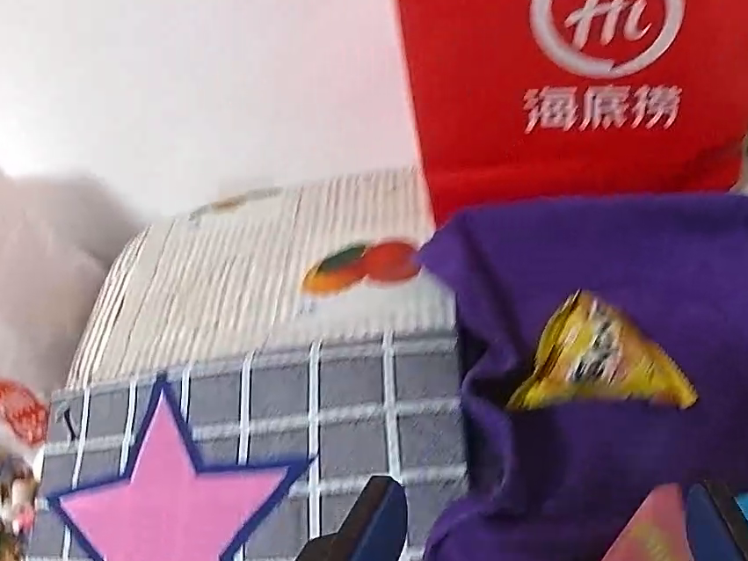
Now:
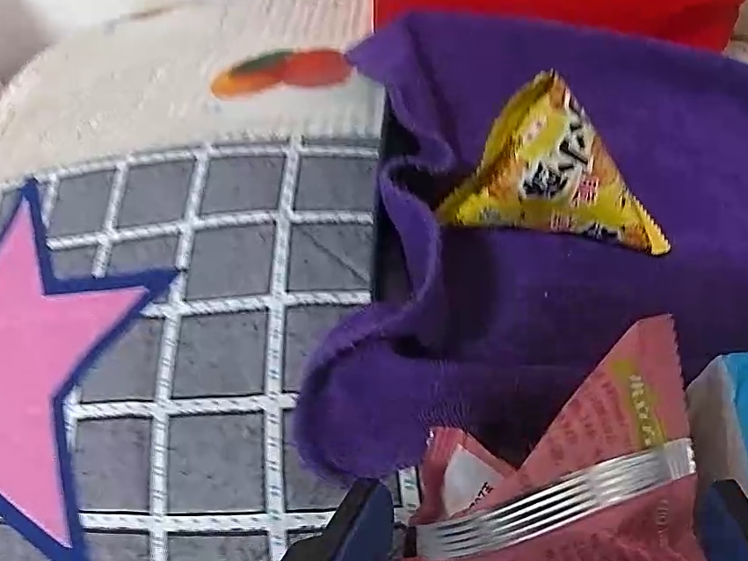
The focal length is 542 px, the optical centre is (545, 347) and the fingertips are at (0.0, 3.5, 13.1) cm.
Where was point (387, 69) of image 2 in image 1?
[450, 271]
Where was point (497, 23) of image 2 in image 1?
[535, 212]
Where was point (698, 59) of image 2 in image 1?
[712, 203]
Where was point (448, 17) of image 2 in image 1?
[493, 214]
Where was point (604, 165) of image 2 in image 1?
[631, 349]
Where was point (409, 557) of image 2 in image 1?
out of view
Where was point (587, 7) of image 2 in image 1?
[609, 169]
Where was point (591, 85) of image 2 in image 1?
[622, 262]
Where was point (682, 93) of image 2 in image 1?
[703, 239]
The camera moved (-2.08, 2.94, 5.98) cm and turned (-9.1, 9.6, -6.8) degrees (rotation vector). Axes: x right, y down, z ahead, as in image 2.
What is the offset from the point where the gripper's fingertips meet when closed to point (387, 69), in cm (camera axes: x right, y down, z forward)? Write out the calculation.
Same point in image 1: (450, 271)
Lens distortion: too large to triangulate
Estimated depth ≈ 20.1 cm
Right of the camera ≈ -6.7 cm
Down from the camera ≈ -11.8 cm
From the fingertips = (right, down, depth) − fingertips = (-6.7, -11.8, 20.1) − (0.0, 3.5, 13.1) = (-6.7, -15.3, 7.0) cm
Between the fingers? no
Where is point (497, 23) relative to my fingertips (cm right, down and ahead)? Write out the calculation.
Same point in image 1: (535, 212)
Lens distortion: too large to triangulate
Estimated depth ≈ 23.8 cm
Right of the camera ≈ -2.4 cm
Down from the camera ≈ -16.4 cm
From the fingertips = (right, down, depth) − fingertips = (-2.4, -16.4, 23.8) − (0.0, 3.5, 13.1) = (-2.4, -19.9, 10.7) cm
Between the fingers? no
